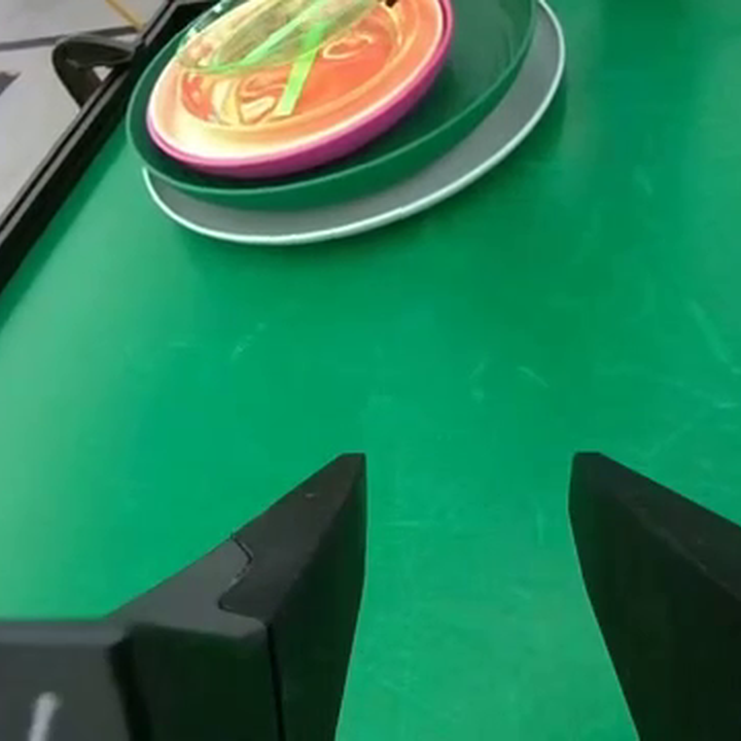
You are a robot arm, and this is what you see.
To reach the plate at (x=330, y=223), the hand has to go left.
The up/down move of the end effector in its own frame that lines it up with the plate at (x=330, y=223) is 1.4 cm up.
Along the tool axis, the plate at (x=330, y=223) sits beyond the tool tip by 24.6 cm.
